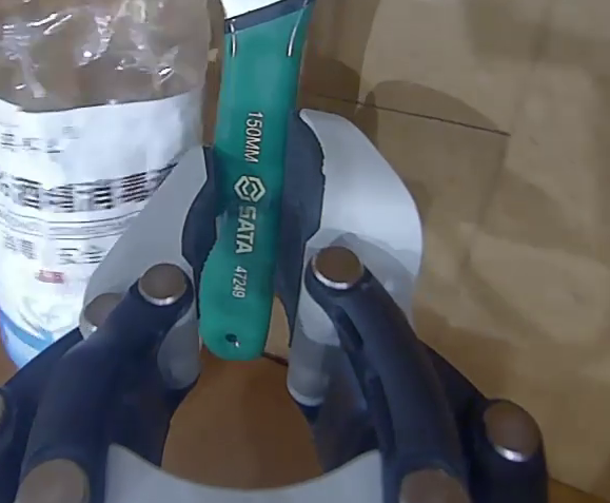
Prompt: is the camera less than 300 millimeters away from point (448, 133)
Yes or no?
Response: yes

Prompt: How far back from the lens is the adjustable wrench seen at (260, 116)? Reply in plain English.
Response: The adjustable wrench seen at (260, 116) lies at roughly 10.8 centimeters from the camera.

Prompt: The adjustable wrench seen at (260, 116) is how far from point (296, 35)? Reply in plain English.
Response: The straight-line distance between point (296, 35) and the adjustable wrench seen at (260, 116) is 1.9 centimeters.

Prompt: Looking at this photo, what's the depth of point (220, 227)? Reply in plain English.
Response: Point (220, 227) has a depth from the camera of 12.5 centimeters.

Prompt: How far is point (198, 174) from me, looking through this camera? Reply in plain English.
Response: From where the picture was taken, point (198, 174) is about 10.9 centimeters away.

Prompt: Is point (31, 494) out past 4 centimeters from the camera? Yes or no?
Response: yes

